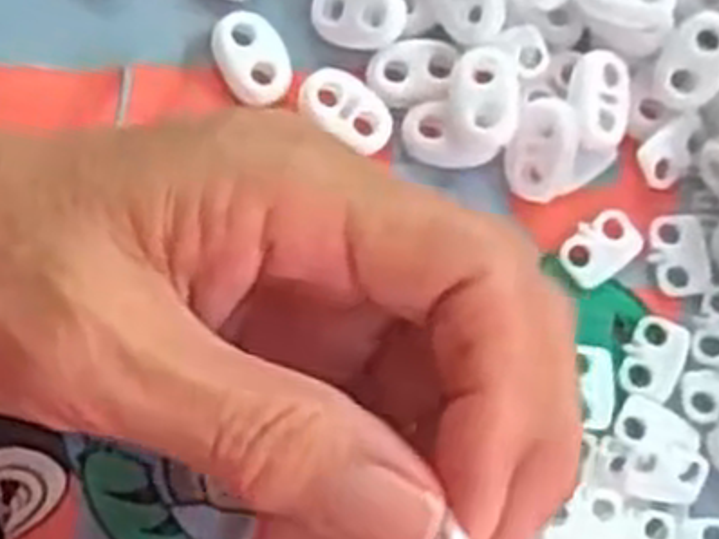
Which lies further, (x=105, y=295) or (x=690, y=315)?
(x=690, y=315)

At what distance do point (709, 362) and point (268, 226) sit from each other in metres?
0.12

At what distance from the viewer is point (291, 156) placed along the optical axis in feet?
0.73

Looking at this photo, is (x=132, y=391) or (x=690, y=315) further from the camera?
(x=690, y=315)

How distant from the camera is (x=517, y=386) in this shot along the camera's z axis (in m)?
0.22

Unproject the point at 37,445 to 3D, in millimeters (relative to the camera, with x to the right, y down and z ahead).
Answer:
(-69, 38, 288)

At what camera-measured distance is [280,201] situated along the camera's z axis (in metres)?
0.22

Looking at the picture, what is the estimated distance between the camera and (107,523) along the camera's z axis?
11.25 inches

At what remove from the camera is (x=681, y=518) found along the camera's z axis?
0.29 m

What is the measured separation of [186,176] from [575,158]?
118 mm

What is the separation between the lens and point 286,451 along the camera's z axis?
0.704 feet

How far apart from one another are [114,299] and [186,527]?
0.09 m

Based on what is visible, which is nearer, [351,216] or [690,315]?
[351,216]

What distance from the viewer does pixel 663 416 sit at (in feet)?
0.98

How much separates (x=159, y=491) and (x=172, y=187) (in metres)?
0.09

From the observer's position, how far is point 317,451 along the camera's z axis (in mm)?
217

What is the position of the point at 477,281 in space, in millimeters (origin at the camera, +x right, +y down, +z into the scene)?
(18, 2, 216)

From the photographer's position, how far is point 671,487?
0.29 meters

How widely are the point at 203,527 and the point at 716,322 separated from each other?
4.76 inches

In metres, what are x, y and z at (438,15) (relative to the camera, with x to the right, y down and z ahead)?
(0.018, -0.058, 0.318)

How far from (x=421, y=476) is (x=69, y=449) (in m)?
0.10
